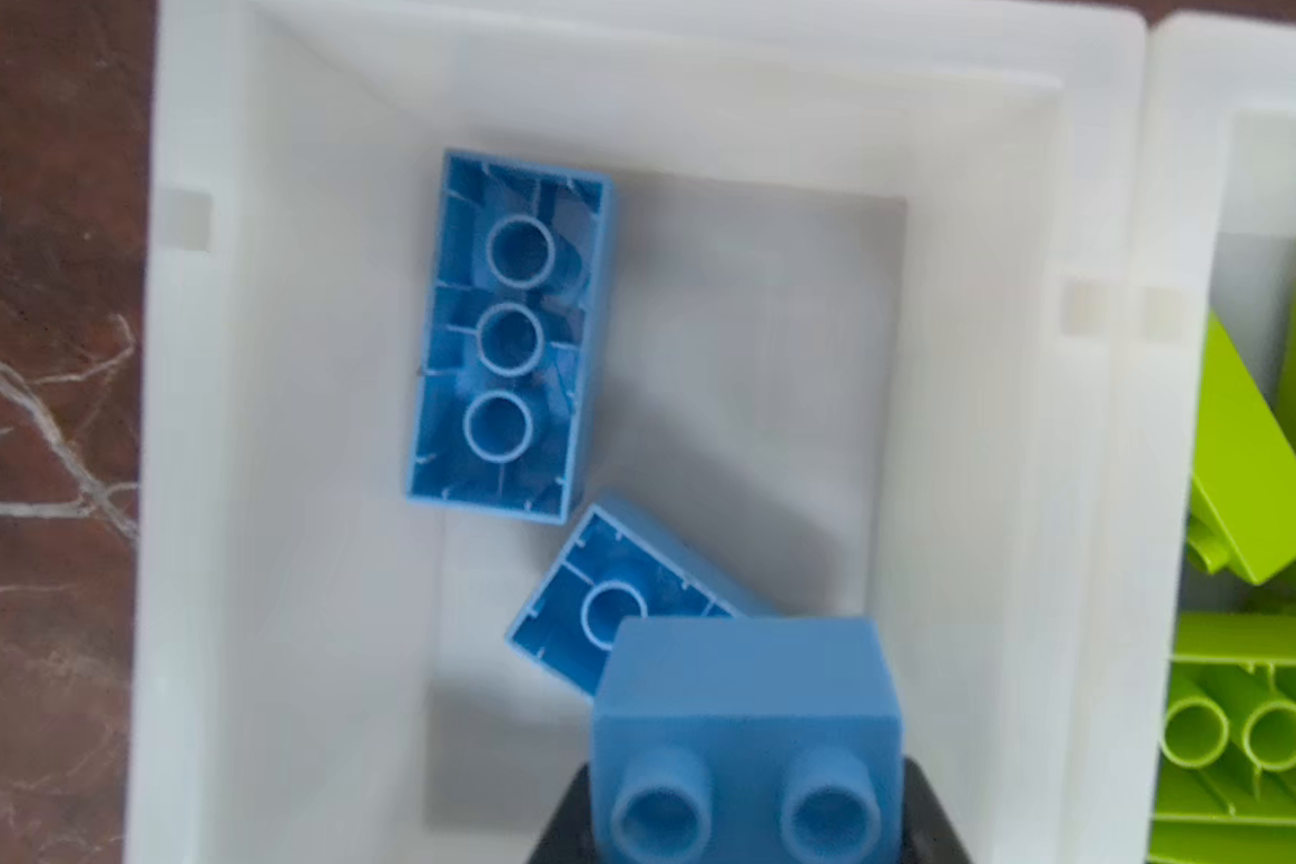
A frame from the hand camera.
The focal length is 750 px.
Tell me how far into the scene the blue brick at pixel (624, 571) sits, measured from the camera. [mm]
152 mm

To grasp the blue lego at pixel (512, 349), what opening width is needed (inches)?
1.4 in

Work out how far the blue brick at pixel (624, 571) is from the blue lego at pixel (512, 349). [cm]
4.7 cm

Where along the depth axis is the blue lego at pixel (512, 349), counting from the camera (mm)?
151 mm

